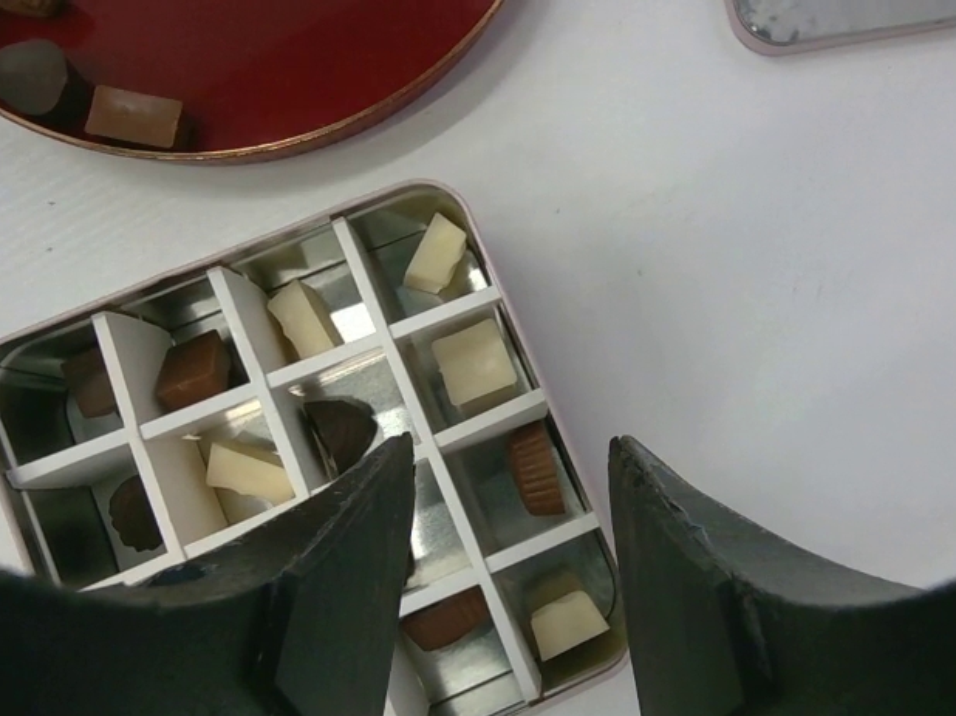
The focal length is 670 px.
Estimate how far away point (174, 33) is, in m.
0.29
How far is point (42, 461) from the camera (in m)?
0.22
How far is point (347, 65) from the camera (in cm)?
29.5
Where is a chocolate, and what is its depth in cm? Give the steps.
Position in the image: (84, 375)
Opposite edges: (79, 354), (97, 416)
Span in the image = √((97 - 79)² + (416 - 354)²) = 65 px
Physical span ≈ 2.4 cm
Distance from the camera = focal length × physical span / span in the image = 670 × 2.4 / 65 = 24.7 cm
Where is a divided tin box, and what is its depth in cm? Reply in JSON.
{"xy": [489, 549], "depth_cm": 23.8}
